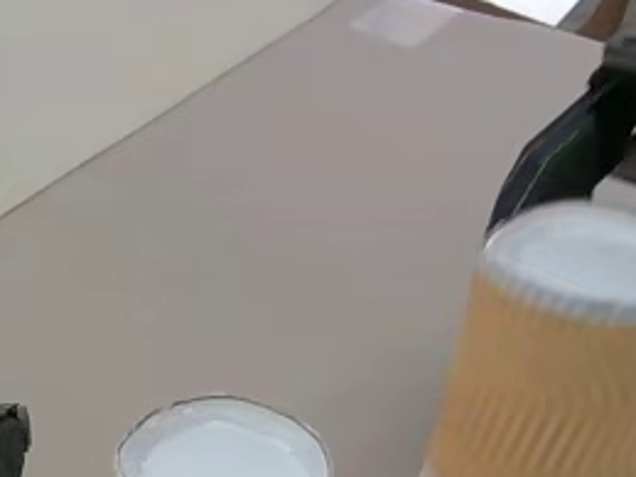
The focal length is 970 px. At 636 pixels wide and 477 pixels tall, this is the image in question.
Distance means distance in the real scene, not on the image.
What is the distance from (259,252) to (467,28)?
0.40 m

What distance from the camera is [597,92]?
0.978ft

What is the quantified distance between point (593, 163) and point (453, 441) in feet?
0.31

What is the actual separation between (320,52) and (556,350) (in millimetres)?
496

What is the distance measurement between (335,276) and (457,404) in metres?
0.19

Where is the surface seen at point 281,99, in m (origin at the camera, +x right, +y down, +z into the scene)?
(-0.024, -0.085, 0.625)

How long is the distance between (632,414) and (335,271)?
8.89 inches

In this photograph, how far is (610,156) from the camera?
0.30m

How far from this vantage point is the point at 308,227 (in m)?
0.49

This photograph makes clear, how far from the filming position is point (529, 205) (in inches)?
11.22

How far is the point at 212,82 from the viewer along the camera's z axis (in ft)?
2.10

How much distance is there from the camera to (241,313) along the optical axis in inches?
16.48

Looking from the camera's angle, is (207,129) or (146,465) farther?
(207,129)

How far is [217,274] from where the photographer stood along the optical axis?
444 millimetres

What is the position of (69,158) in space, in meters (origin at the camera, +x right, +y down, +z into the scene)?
(-0.133, -0.042, 0.525)

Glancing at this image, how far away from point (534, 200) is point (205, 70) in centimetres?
40.2

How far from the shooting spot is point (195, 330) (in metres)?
0.40

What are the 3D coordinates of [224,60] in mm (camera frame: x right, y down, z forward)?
(-63, -117, 670)

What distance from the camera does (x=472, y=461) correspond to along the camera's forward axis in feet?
0.88
